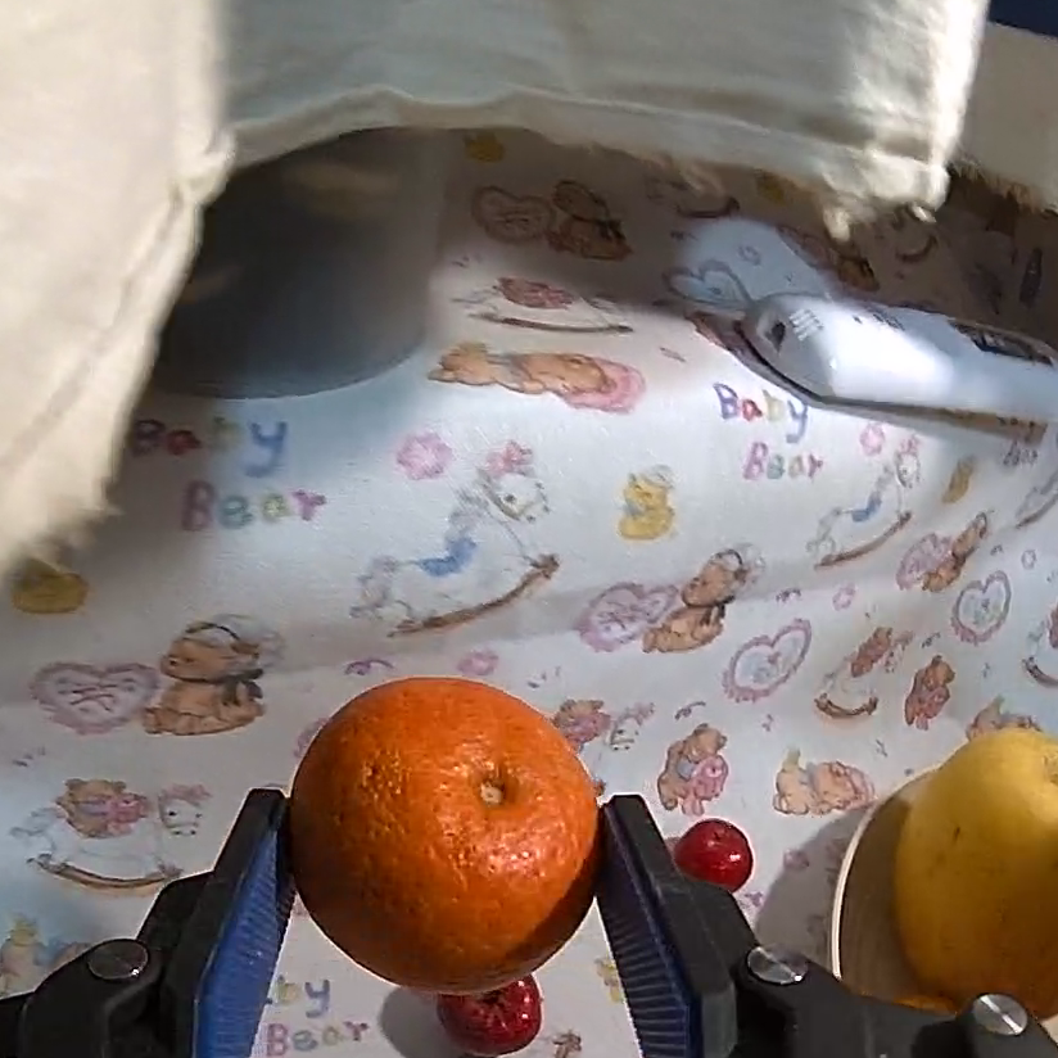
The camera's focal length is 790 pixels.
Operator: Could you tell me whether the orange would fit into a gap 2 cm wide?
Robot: No
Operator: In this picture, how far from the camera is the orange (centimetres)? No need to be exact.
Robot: 10
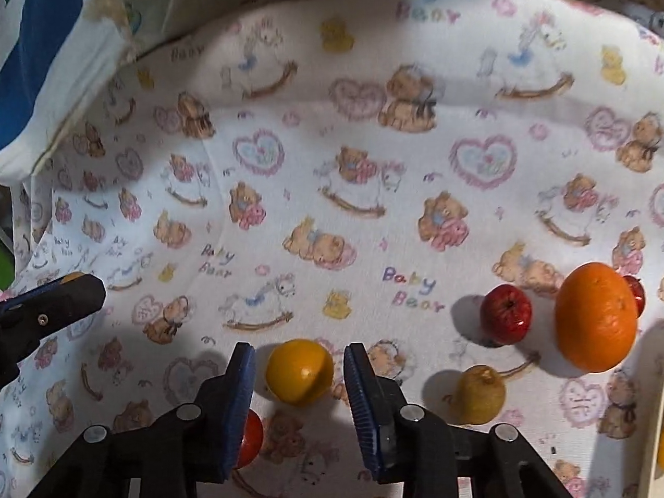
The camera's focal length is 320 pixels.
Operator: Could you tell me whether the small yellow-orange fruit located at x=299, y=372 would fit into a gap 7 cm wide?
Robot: Yes
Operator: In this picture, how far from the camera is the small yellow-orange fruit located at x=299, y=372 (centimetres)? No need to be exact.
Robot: 12
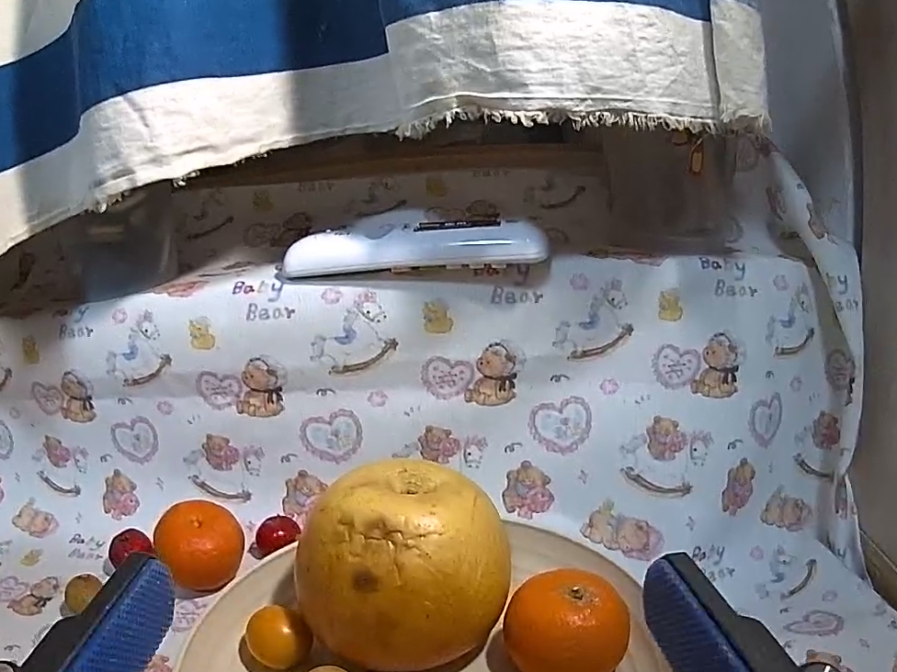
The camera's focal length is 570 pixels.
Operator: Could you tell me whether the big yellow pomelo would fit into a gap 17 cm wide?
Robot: Yes
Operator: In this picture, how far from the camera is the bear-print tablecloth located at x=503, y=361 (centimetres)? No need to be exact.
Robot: 30
